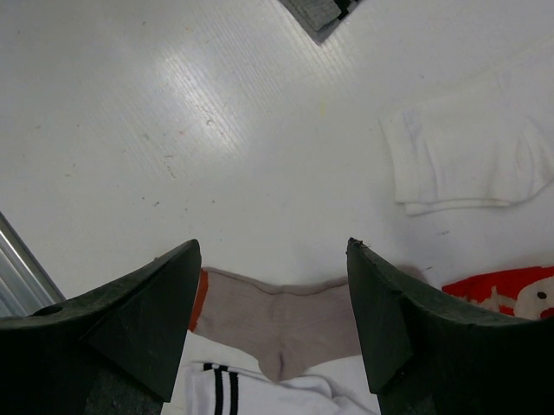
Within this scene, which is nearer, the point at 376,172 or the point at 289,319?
the point at 376,172

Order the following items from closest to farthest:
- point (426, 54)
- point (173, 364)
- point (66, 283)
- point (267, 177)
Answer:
point (173, 364) < point (426, 54) < point (267, 177) < point (66, 283)

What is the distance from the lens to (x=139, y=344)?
0.291 ft

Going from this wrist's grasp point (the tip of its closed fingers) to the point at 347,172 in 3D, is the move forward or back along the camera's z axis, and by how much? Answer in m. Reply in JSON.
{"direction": "forward", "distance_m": 0.154}

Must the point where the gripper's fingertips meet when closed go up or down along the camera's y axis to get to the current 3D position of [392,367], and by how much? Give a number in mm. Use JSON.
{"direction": "down", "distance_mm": 22}

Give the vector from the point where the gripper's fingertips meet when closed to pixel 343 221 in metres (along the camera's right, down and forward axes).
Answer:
(0.060, -0.004, 0.164)

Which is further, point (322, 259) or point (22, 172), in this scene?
point (22, 172)

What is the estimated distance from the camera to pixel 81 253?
1.265ft

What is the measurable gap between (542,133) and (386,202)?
127mm

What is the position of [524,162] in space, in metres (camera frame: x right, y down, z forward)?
(0.188, -0.033, 0.264)

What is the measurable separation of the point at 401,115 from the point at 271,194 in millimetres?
133

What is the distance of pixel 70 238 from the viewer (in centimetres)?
38.4

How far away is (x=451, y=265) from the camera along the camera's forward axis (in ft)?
0.987

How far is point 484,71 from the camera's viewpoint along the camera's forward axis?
0.262 metres

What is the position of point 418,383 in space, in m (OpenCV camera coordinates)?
(0.028, 0.037, 0.070)

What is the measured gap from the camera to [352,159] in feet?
0.984

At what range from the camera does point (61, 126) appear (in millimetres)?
356

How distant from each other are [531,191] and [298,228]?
0.194 metres

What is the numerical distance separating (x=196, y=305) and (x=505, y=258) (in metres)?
0.297

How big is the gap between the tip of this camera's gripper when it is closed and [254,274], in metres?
0.204

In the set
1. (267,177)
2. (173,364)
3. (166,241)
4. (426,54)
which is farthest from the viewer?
(166,241)

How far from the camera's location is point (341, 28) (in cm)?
27.9

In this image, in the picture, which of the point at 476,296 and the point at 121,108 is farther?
the point at 121,108

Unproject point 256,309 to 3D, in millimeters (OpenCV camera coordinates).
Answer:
(-28, 104, 343)

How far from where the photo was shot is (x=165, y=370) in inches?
4.20

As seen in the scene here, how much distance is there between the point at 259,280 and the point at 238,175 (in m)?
0.109

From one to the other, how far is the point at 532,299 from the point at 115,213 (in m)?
0.403
